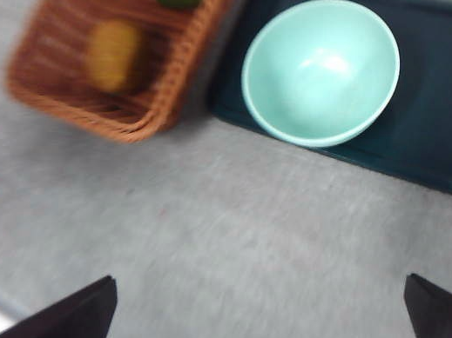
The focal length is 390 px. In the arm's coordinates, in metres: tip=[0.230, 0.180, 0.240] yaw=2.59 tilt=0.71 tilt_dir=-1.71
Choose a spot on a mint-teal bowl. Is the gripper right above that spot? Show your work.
Mint-teal bowl: pixel (321, 68)
Going straight down, the gripper lands at: (345, 298)
Offset right in the picture ≈ -0.009 m
Offset up in the picture ≈ 0.200 m
Picture right, in the arm's axes = (cos(yaw), sin(yaw)) = (cos(2.59), sin(2.59)) = (-0.852, 0.524)
Picture up, in the arm's axes = (-sin(yaw), cos(yaw)) = (-0.524, -0.852)
Move = offset right * picture right + offset up * picture up = -0.009 * (-0.852, 0.524) + 0.200 * (-0.524, -0.852) = (-0.097, -0.175) m
Goal = tip + move = (0.230, 0.180) + (-0.097, -0.175) = (0.133, 0.005) m
Length of the move = sqrt((-0.097)^2 + (-0.175)^2) = 0.200 m
Lined up (within 0.02 m)? 0.200 >= 0.02, so no
